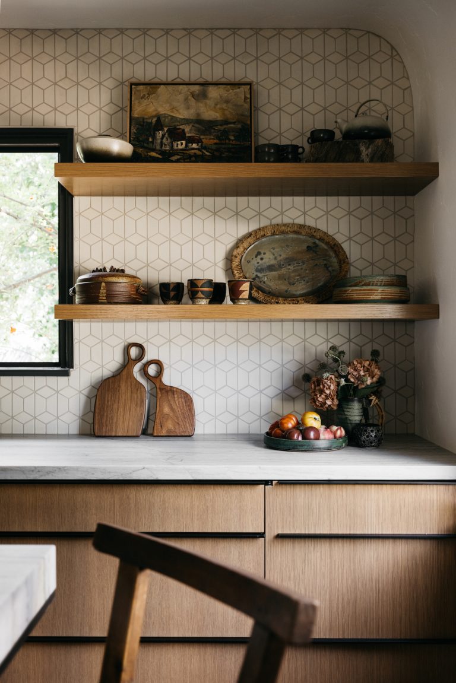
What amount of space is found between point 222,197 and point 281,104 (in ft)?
1.71

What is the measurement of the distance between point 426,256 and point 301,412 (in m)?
0.90

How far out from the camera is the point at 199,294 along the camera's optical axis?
90.5 inches

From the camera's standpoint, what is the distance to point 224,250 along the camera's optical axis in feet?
8.48

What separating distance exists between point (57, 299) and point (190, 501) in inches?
48.7

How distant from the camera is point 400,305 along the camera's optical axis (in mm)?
2246

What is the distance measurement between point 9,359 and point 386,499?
5.94 ft

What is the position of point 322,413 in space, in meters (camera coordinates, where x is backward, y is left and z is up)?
(-2.55, -0.44, -0.34)

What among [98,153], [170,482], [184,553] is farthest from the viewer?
[98,153]

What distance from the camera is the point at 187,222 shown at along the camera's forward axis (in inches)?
102

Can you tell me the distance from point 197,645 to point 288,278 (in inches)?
61.2

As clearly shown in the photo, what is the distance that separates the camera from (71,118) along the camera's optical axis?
8.46 feet

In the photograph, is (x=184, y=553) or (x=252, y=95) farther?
(x=252, y=95)

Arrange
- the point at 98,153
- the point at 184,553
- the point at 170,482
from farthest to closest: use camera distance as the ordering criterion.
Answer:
the point at 98,153 > the point at 170,482 > the point at 184,553

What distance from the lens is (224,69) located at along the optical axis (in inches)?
101

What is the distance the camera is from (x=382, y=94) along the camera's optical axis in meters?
2.57

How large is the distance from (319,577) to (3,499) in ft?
3.72

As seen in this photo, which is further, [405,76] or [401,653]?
[405,76]

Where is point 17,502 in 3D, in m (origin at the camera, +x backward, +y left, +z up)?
(-1.91, 0.74, -0.56)

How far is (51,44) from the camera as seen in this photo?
8.46 feet

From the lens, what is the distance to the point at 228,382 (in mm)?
2580

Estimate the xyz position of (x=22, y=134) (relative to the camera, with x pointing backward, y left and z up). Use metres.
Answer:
(-2.56, 0.96, 0.97)
